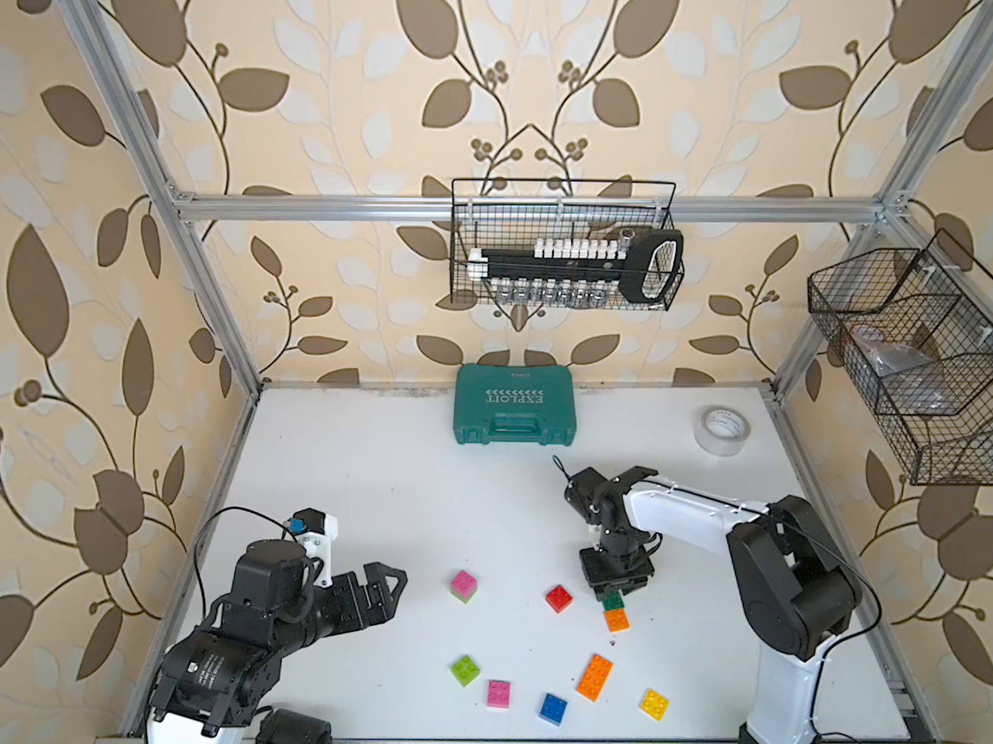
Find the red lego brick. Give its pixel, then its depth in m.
(558, 598), 0.904 m
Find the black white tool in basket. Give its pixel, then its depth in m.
(644, 265), 0.849 m
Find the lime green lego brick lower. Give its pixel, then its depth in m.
(465, 670), 0.837 m
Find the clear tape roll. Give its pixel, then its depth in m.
(719, 430), 1.143 m
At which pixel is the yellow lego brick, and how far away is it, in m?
(655, 705), 0.812 m
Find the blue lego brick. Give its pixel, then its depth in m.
(553, 707), 0.802 m
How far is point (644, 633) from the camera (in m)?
0.885
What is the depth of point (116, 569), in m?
0.833
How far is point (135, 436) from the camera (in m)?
0.870
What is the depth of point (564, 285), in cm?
87.5
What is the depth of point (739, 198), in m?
0.925
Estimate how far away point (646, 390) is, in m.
1.225
